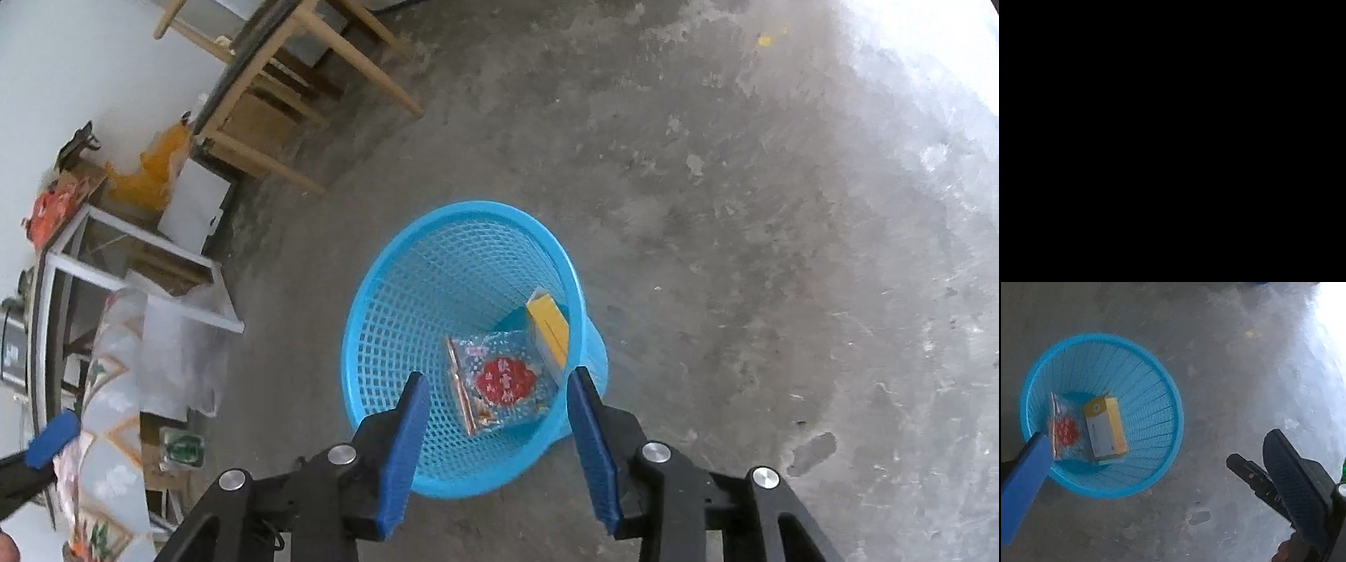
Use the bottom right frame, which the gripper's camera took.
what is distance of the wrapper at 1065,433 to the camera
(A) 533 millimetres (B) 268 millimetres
(A)
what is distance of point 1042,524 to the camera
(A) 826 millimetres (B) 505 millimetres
(B)
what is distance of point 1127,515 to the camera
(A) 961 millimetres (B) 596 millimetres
(B)
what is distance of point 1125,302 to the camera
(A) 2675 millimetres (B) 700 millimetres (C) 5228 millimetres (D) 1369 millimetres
(B)
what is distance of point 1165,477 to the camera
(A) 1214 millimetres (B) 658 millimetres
(B)
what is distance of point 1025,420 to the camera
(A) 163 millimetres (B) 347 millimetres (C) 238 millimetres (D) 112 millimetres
(B)
